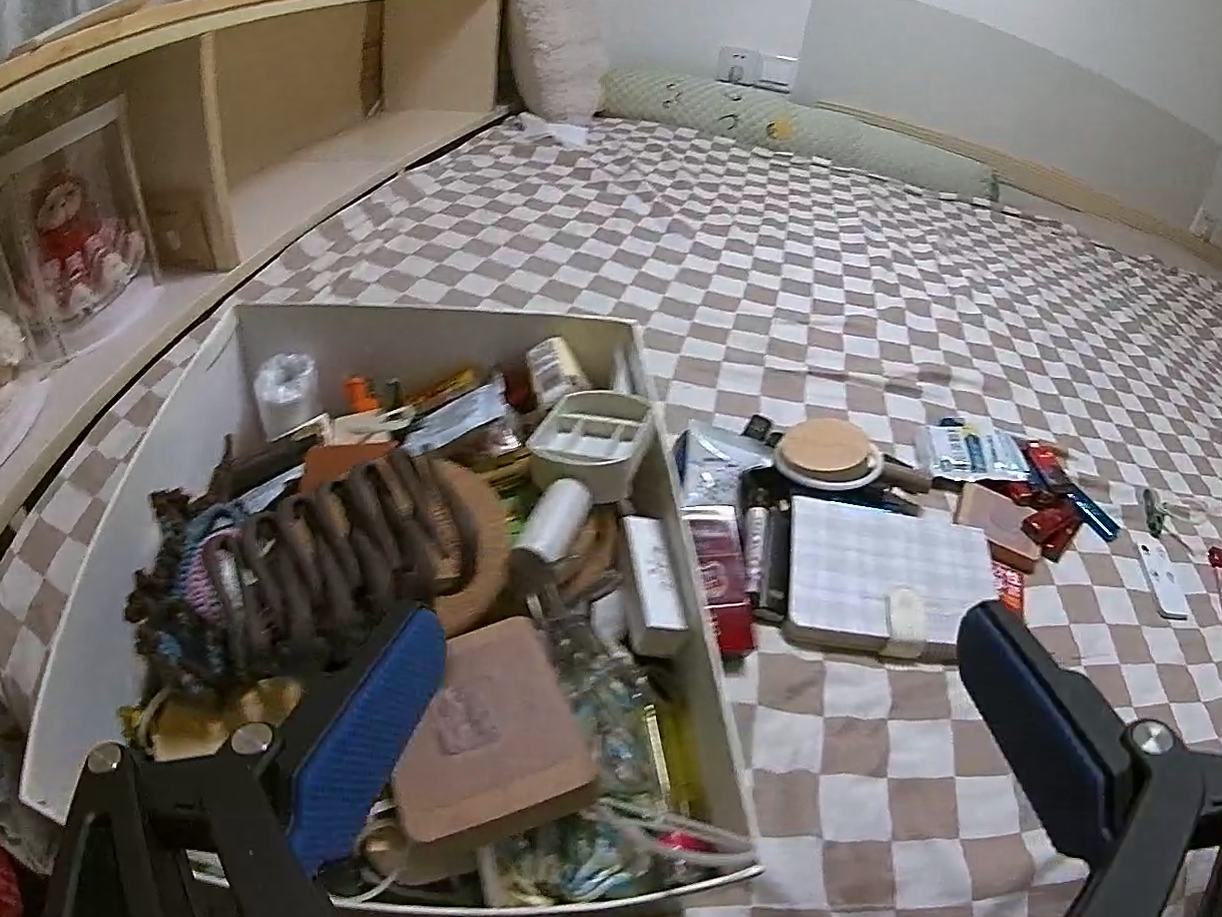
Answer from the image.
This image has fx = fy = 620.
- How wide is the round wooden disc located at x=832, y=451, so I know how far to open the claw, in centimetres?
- 6.8 cm.
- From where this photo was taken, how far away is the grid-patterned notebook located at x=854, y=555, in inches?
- 14.9 in.
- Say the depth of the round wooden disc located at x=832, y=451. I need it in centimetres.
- 43.5 cm.
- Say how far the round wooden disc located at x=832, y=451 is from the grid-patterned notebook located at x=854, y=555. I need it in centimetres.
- 8.6 cm.
